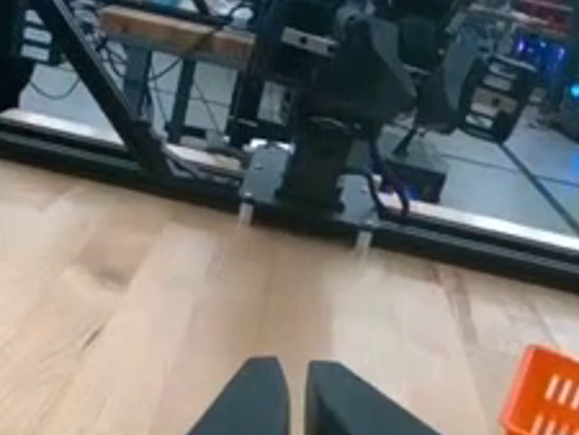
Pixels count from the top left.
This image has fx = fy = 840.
the camera and the surface at (x=147, y=145) less than 100 cm apart? Answer yes or no.
yes
Am I right that the surface at (x=70, y=160) is closer to the camera than the surface at (x=400, y=305), or not? Answer yes or no.
no
Between the surface at (x=78, y=343) and the surface at (x=389, y=410), what's closest to the camera? Reply in plain English.
The surface at (x=389, y=410) sits closer.
Where along the depth axis is the surface at (x=93, y=217), counting from the camera (cm)? Reply in plain English.
The camera is 71.9 cm from the surface at (x=93, y=217).
Estimate the camera's range to the surface at (x=356, y=268). Give it in cm. Reply in plain English.
About 73.7 cm.
